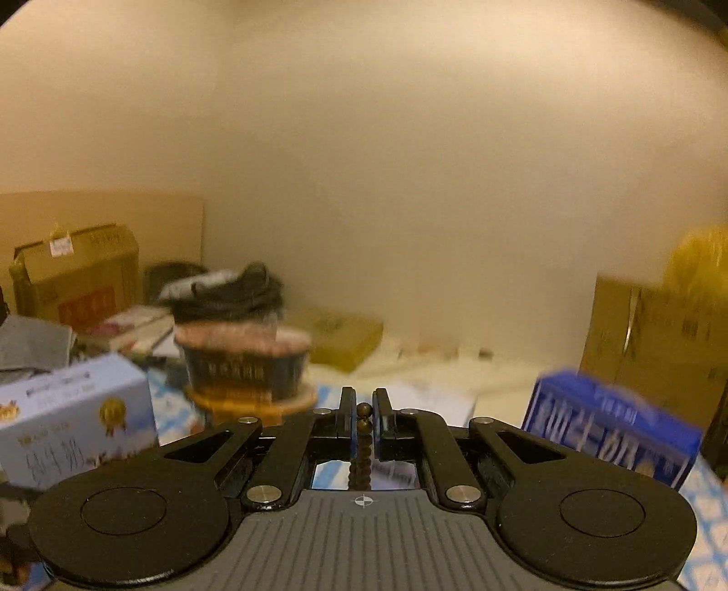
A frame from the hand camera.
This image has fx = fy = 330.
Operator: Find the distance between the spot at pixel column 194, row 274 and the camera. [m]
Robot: About 1.357 m.
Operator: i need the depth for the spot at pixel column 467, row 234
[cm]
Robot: About 116.3 cm.
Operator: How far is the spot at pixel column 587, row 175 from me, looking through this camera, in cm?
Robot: About 97.1 cm.
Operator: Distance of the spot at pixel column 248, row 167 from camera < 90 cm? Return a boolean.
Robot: False
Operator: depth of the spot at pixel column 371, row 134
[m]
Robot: About 1.178 m.
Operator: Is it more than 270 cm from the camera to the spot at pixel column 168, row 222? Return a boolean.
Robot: False
